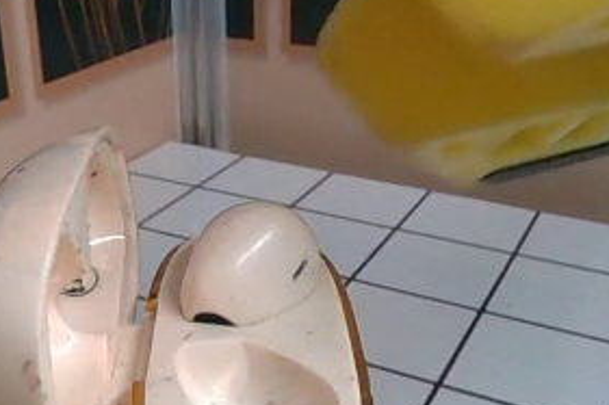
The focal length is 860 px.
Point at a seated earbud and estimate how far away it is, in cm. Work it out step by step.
Position in the image: (256, 263)
Opposite edges: (180, 286), (316, 241)
Size in pixels = sqrt((316 - 180)**2 + (286 - 241)**2) = 143 px
True size ~ 1.6 cm
Distance = focal length * true size / size in pixels = 860 * 1.6 / 143 = 9.6 cm
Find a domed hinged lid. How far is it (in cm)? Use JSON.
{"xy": [29, 328], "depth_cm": 6.6}
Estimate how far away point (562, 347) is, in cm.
56.8
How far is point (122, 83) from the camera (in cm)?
86.2
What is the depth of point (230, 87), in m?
0.957
